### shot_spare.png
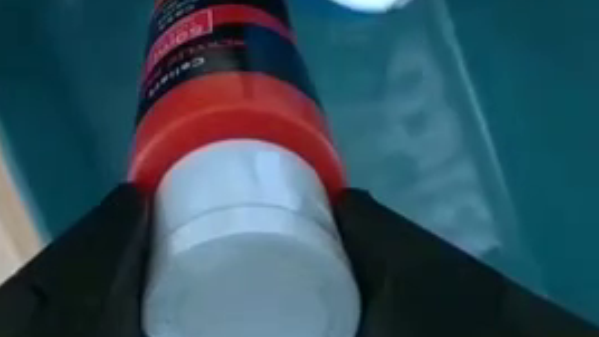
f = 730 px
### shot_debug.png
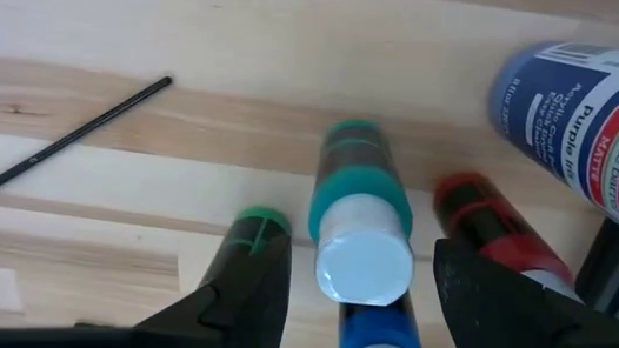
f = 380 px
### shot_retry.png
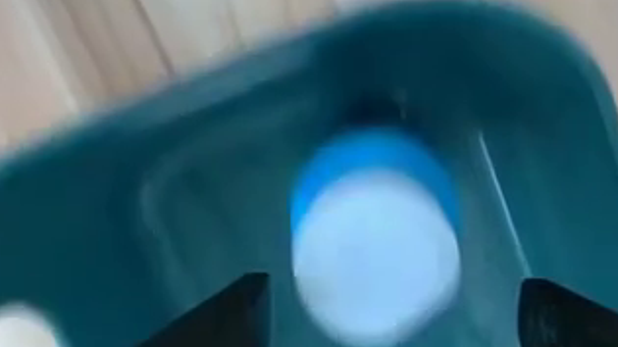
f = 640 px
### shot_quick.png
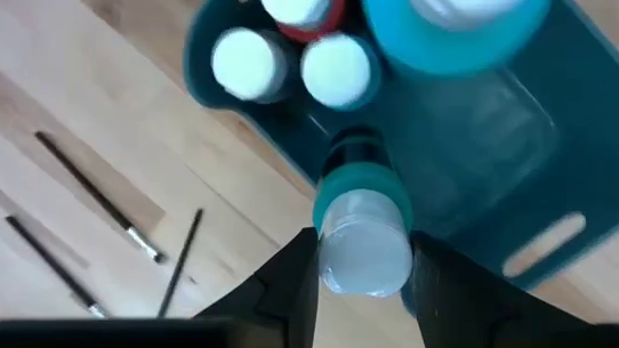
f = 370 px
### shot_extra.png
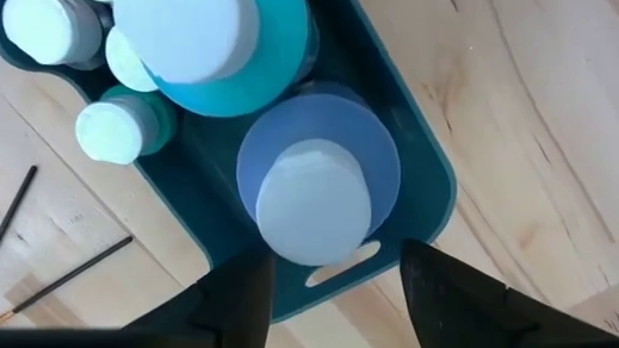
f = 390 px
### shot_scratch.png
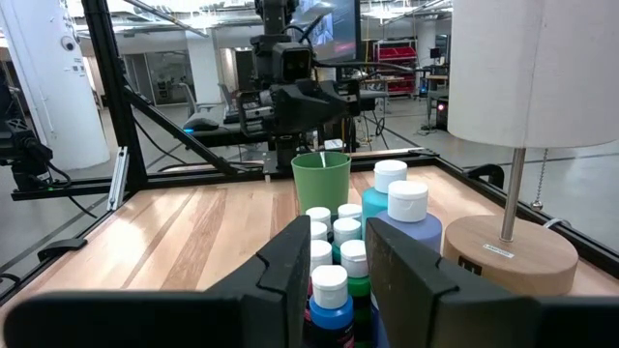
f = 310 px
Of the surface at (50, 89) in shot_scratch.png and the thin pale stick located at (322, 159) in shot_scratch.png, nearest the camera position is the thin pale stick located at (322, 159) in shot_scratch.png.
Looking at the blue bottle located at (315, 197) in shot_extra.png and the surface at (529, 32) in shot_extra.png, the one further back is the surface at (529, 32) in shot_extra.png.
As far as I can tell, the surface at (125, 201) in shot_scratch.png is 68 centimetres from the camera.
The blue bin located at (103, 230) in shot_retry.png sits 19 centimetres from the camera.
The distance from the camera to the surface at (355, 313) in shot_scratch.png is 27 centimetres.
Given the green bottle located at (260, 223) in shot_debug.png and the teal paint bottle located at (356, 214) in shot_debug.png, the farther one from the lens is the green bottle.
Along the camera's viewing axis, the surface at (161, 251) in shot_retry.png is 21 centimetres out.
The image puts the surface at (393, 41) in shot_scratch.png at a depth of 495 centimetres.
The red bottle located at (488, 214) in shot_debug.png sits 15 centimetres from the camera.
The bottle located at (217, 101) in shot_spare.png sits 11 centimetres from the camera.
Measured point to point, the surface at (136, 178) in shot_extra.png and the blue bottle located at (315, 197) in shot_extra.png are 22 centimetres apart.
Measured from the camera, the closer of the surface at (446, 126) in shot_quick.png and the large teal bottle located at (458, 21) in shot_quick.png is the large teal bottle located at (458, 21) in shot_quick.png.
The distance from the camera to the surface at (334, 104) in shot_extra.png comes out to 11 centimetres.
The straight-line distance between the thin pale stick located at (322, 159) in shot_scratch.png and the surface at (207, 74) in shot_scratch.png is 452 centimetres.
